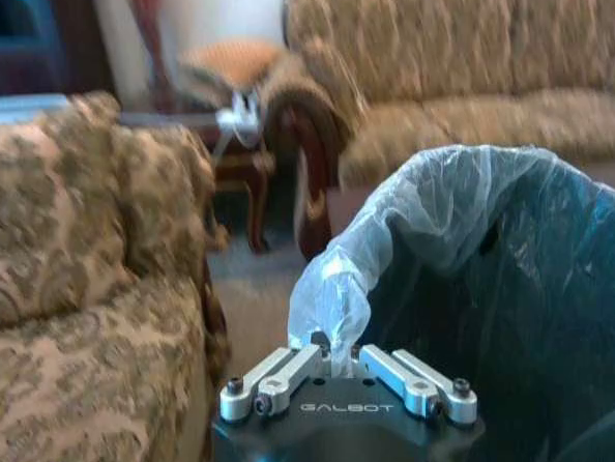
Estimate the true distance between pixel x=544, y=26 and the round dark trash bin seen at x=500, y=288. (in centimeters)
210
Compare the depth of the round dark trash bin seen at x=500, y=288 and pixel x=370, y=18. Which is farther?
pixel x=370, y=18
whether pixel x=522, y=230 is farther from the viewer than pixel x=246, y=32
no
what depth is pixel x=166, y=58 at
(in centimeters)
211
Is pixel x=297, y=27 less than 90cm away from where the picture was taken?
no
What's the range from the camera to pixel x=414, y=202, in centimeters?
22
